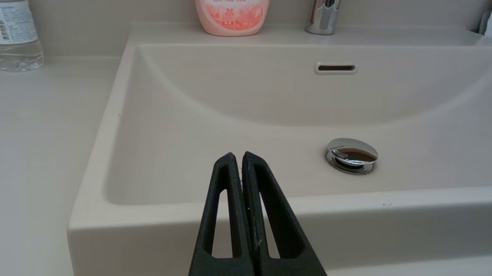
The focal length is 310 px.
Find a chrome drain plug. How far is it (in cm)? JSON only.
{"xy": [352, 155], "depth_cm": 41.6}
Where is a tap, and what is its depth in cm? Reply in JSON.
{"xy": [323, 17], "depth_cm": 47.9}
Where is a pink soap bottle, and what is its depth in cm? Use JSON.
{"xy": [232, 18], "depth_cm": 44.6}
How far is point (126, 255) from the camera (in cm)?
17.8
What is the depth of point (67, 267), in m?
0.209
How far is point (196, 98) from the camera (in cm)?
45.0
